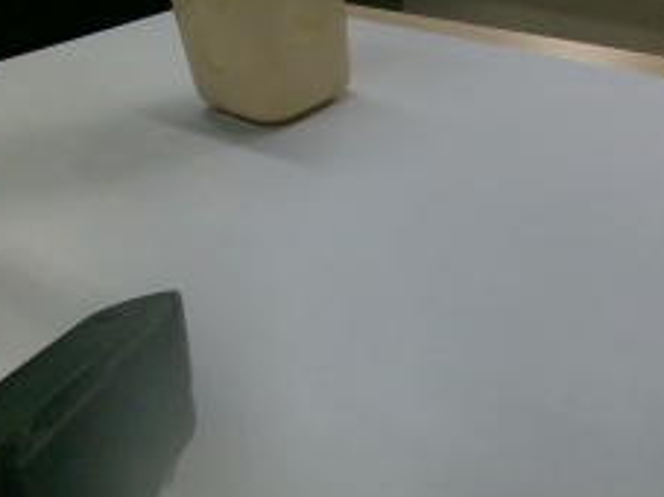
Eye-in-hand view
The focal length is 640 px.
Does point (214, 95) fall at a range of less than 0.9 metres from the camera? yes
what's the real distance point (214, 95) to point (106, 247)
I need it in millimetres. 142 millimetres
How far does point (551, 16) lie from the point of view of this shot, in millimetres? 1480 millimetres
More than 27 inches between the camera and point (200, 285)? no
